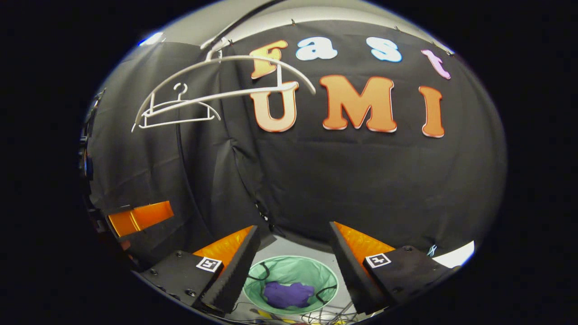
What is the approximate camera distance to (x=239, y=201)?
1.021m

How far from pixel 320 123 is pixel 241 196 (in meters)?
0.809

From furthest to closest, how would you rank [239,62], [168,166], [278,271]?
1. [239,62]
2. [168,166]
3. [278,271]

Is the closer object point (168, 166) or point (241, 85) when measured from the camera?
point (168, 166)

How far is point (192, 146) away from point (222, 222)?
638mm

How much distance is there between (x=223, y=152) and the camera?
98.9cm

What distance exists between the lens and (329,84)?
625 mm

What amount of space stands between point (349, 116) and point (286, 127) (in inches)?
14.13

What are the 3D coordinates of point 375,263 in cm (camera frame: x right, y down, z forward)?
(5.5, 7.3, 6.1)

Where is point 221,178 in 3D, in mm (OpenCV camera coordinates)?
(-493, 110, 962)

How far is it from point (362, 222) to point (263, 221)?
0.781 m

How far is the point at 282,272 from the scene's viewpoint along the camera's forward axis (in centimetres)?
50.1

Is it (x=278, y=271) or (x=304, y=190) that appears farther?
(x=304, y=190)

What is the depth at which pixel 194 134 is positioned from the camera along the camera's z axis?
0.796m

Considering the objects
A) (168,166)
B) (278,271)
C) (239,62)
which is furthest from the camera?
(239,62)

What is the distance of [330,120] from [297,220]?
0.766 metres

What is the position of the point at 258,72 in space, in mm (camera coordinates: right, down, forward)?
(-214, -701, 765)

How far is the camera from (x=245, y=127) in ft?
3.177

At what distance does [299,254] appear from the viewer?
2.861 ft

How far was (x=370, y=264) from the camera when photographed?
0.062 m

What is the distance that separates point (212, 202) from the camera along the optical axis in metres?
0.877

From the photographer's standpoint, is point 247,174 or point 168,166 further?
point 247,174

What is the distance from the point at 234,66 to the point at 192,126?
610 millimetres
